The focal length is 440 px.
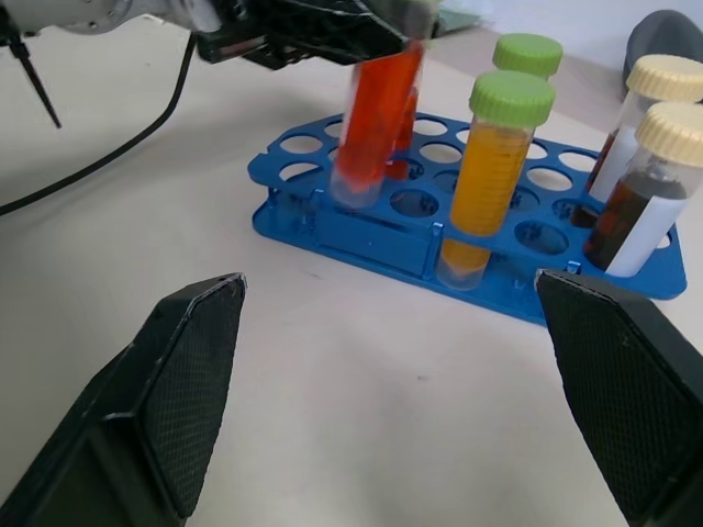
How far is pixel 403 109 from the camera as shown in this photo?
209 mm

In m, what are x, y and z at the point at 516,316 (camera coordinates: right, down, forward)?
(0.094, 0.030, 0.238)

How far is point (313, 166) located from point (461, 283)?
0.396 ft

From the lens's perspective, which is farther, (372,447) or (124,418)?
(372,447)

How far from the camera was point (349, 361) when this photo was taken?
21.1 cm

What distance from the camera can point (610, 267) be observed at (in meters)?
0.218

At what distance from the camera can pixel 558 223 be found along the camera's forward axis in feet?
0.790

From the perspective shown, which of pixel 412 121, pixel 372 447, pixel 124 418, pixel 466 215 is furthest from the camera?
pixel 412 121

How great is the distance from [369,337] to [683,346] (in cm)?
16.7

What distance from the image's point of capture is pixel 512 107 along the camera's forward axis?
0.609 ft

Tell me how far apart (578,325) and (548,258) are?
156mm

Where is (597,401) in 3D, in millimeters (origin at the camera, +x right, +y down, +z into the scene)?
(44, 24, 75)

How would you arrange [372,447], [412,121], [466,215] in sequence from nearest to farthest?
1. [372,447]
2. [466,215]
3. [412,121]

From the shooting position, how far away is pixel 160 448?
6.1 centimetres

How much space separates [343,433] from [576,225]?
175mm

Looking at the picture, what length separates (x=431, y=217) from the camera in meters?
0.244

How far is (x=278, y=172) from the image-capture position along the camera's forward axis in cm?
26.5

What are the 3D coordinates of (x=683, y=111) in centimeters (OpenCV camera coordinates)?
(14.1, -6.3, 17.9)

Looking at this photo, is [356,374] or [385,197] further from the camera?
[385,197]

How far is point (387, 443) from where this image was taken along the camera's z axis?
17.8cm

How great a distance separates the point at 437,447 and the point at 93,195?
27.1 centimetres

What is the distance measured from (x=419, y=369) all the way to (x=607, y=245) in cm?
11.2
